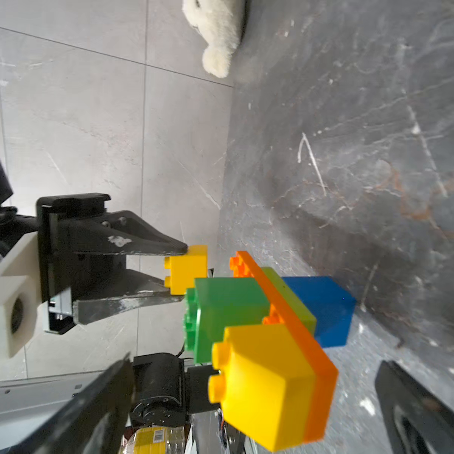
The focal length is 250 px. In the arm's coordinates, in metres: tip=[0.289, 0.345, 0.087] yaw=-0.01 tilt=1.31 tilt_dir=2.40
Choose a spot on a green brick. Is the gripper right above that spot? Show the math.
Green brick: pixel (225, 301)
Spot straight below the gripper: (271, 372)
Offset right in the picture ≈ -0.041 m
Offset up in the picture ≈ 0.023 m
Picture right, in the arm's axes = (cos(yaw), sin(yaw)) = (cos(-0.01), sin(-0.01)) = (1.000, -0.010)
Picture up, in the arm's axes = (-sin(yaw), cos(yaw)) = (0.010, 1.000)
Move = offset right × picture right + offset up × picture up = -0.041 × (1.000, -0.010) + 0.023 × (0.010, 1.000) = (-0.041, 0.023) m
Target = tip + move = (0.289, 0.345) + (-0.041, 0.023) = (0.248, 0.368) m
Distance to move = √((-0.041)² + 0.023²) = 0.047 m
Lined up (within 0.02 m)? 0.047 ≥ 0.02, so no
